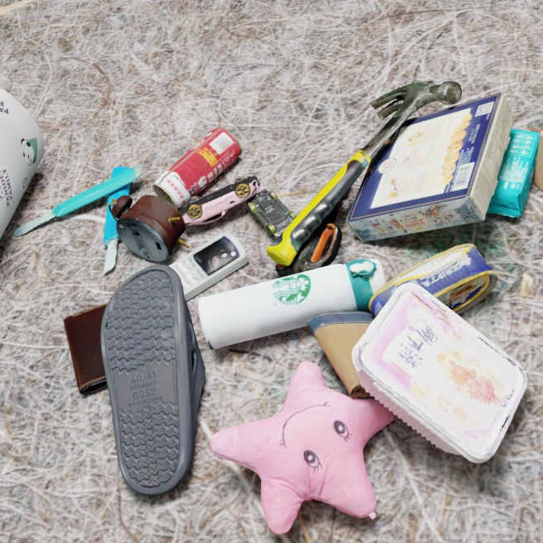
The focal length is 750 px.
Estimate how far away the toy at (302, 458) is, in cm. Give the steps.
Opposite edges: (265, 520), (392, 414)
Actual size across the view ≈ 17.5 cm
Size in the image = sqrt((392 - 265)^2 + (520 - 414)^2) = 165 px
Depth = focal length * actual size / size in the image = 750 * 17.5 / 165 = 79.5 cm
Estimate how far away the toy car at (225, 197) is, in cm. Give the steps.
Opposite edges: (183, 220), (259, 184)
Actual size across the view ≈ 11.7 cm
Size in the image = sqrt((259 - 183)^2 + (220 - 184)^2) = 84 px
Depth = focal length * actual size / size in the image = 750 * 11.7 / 84 = 104.5 cm
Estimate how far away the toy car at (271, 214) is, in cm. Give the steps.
Opposite edges: (254, 195), (286, 227)
Actual size across the view ≈ 6.1 cm
Size in the image = sqrt((286 - 254)^2 + (227 - 195)^2) = 45 px
Depth = focal length * actual size / size in the image = 750 * 6.1 / 45 = 101.7 cm
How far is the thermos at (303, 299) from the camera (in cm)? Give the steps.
Opposite edges: (200, 325), (386, 278)
Actual size across the view ≈ 23.1 cm
Size in the image = sqrt((386 - 200)^2 + (325 - 278)^2) = 192 px
Depth = focal length * actual size / size in the image = 750 * 23.1 / 192 = 90.2 cm
